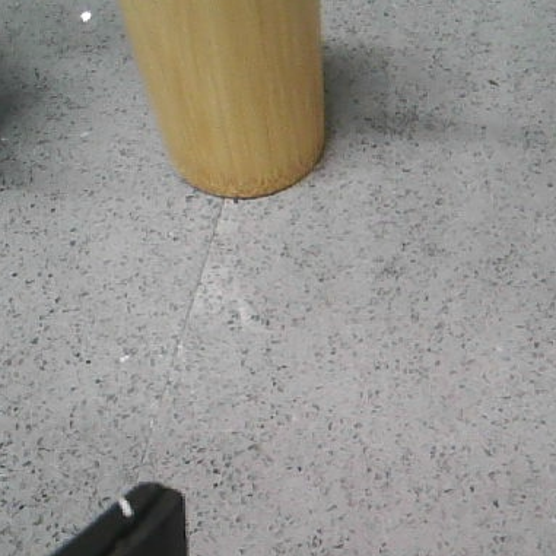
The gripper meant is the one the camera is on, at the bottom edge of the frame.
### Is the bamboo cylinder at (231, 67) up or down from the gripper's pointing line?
Up

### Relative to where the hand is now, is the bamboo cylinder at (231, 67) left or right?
Left

